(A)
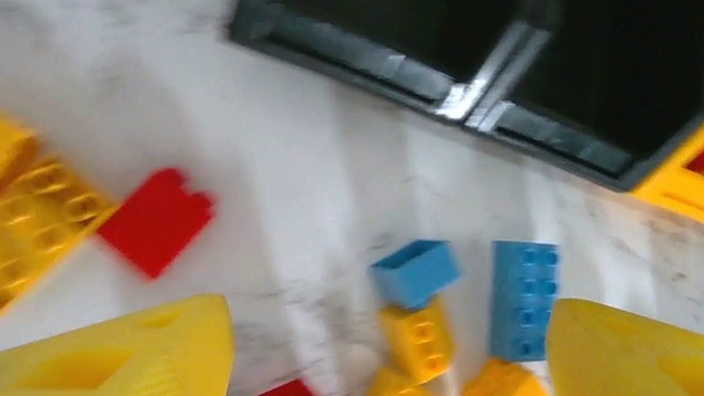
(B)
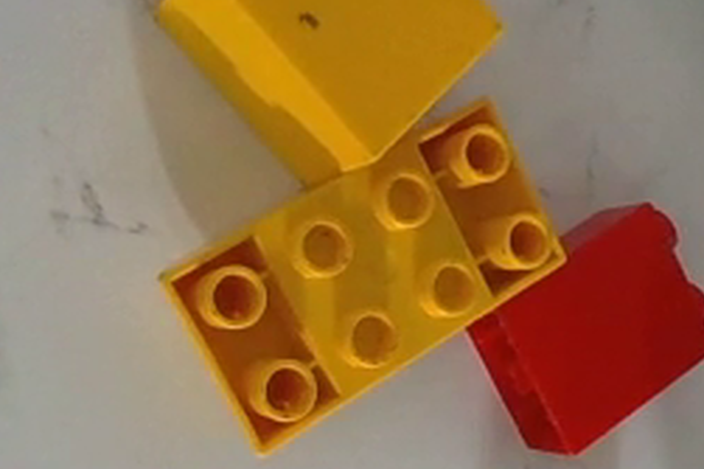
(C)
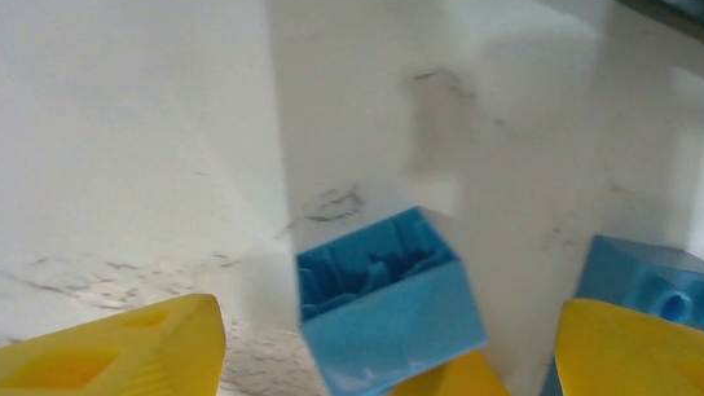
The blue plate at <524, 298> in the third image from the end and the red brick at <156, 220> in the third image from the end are 19 centimetres apart.
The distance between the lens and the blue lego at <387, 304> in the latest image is 9 centimetres.
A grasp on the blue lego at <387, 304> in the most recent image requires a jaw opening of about 3 centimetres.
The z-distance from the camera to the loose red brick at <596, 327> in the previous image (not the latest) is 20 centimetres.
